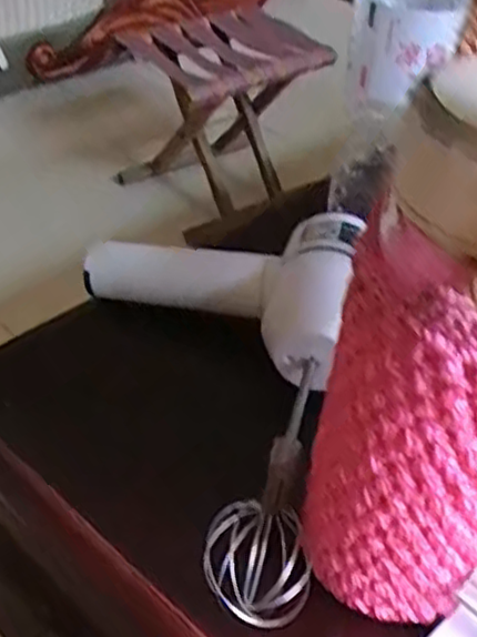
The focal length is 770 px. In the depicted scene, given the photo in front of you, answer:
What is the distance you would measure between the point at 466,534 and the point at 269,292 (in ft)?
0.606

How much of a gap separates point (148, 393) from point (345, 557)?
222 millimetres

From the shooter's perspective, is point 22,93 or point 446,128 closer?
point 446,128

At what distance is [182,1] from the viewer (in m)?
2.090

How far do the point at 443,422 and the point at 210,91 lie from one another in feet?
3.963

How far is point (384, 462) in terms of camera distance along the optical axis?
252mm

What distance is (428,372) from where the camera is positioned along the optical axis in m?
0.218

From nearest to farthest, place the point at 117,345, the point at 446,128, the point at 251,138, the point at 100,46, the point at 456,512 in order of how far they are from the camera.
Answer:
the point at 446,128 → the point at 456,512 → the point at 117,345 → the point at 251,138 → the point at 100,46

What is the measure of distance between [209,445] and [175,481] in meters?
0.033

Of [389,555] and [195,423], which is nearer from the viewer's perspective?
[389,555]

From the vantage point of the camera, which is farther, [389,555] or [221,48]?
[221,48]

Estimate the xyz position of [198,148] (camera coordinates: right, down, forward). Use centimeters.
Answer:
(-8.1, -34.4, 158.0)

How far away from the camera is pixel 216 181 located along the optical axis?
1692 mm

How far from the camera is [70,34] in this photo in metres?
1.986

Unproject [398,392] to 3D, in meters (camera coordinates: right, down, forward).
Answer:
(0.049, 0.022, 0.229)

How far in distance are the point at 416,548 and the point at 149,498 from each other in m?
0.270

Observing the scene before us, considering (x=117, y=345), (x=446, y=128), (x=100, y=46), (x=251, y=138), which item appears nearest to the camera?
(x=446, y=128)

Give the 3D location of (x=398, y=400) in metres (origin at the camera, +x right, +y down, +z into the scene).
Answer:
(0.049, 0.025, 0.232)

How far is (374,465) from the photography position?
0.835 feet

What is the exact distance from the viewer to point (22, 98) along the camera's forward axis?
2096 mm

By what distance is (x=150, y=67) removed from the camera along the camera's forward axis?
2.028m

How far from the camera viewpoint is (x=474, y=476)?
0.242 meters

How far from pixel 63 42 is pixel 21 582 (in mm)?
1739
